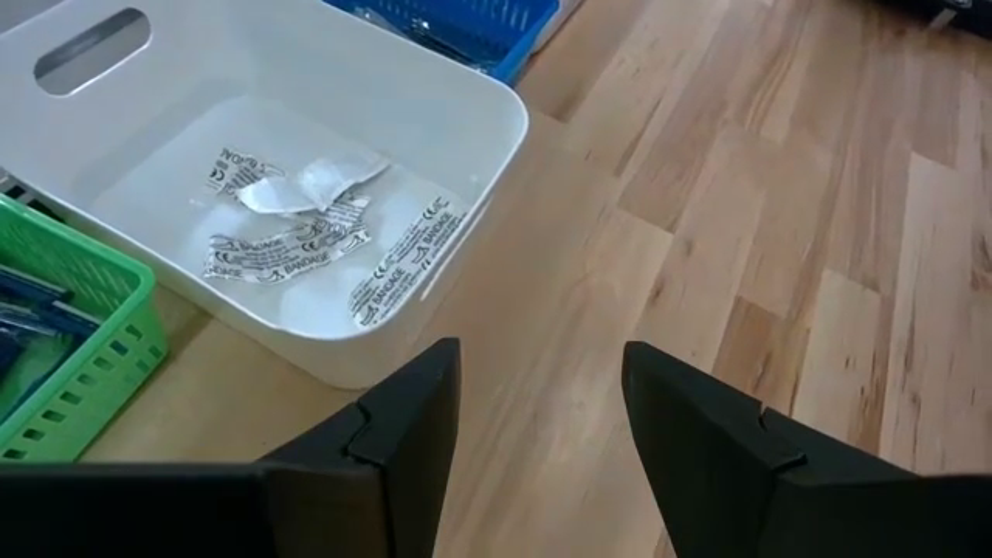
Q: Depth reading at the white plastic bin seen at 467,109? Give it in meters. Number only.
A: 0.232
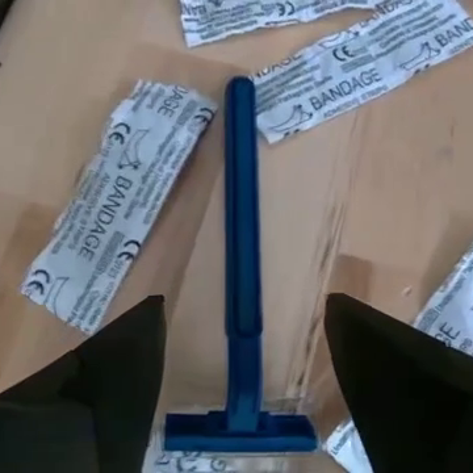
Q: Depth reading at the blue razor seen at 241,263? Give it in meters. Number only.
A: 0.119
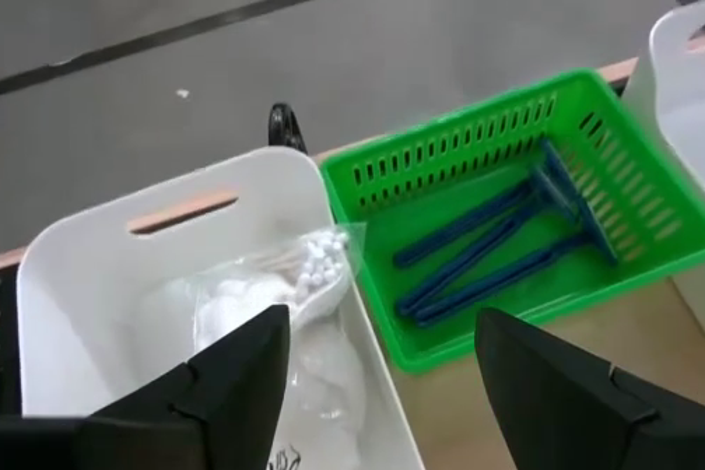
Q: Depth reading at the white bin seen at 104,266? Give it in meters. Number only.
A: 0.229
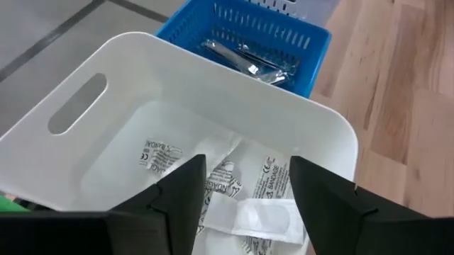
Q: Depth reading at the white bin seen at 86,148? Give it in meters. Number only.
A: 0.192
